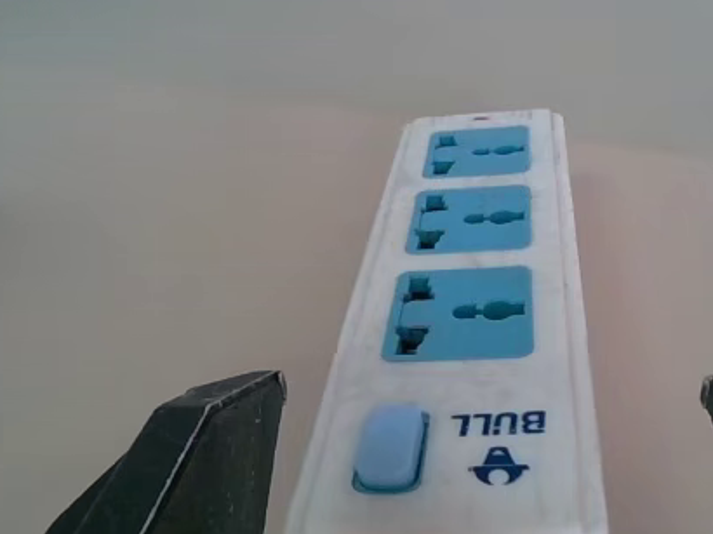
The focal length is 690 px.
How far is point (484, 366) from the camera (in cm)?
14.3
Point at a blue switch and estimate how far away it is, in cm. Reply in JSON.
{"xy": [392, 439], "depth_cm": 12.7}
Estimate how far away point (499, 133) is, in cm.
22.6
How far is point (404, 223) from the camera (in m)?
0.19
